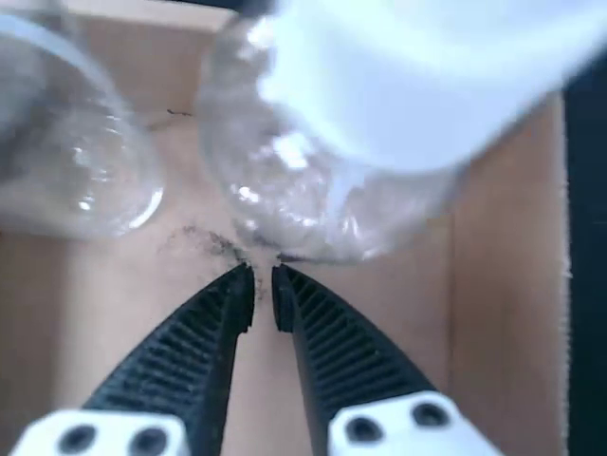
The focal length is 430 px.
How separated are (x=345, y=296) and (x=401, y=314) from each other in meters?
0.020

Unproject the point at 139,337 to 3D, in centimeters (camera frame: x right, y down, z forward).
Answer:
(-4.8, 3.5, 13.2)

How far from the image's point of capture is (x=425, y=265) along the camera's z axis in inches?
5.65

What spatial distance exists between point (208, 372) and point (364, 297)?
66 millimetres

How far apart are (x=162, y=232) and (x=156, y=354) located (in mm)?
50

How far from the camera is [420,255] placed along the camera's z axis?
0.470 ft

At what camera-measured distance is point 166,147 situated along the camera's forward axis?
135 millimetres

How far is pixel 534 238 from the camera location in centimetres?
10.9

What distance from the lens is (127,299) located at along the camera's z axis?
132 mm

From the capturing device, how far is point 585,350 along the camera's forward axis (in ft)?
0.495

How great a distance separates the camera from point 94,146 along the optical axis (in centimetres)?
13.0

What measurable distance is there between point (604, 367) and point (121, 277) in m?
0.167

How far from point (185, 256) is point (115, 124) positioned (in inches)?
1.77

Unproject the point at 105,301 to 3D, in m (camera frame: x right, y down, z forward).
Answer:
(-0.059, 0.024, 0.131)

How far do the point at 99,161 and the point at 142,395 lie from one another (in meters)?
0.077

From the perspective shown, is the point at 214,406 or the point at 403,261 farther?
the point at 403,261

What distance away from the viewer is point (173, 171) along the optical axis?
135 mm

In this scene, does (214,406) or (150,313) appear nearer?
(214,406)

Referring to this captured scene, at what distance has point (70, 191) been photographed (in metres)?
0.130

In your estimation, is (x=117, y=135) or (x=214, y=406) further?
(x=117, y=135)

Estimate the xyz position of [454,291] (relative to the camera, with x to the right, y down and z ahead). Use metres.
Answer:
(0.052, 0.023, 0.143)
